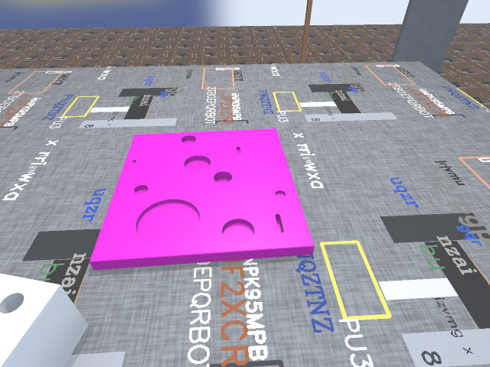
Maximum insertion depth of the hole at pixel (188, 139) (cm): 0.7
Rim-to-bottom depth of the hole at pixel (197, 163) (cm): 0.6
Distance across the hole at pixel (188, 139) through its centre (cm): 1.8
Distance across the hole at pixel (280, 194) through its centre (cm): 1.0
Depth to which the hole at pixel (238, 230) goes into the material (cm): 0.6
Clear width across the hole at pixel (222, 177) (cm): 1.9
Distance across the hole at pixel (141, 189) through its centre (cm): 1.3
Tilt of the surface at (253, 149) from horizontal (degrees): 0
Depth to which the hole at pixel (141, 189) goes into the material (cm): 0.6
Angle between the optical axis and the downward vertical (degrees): 50
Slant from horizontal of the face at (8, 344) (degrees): 0
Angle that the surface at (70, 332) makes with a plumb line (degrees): 0
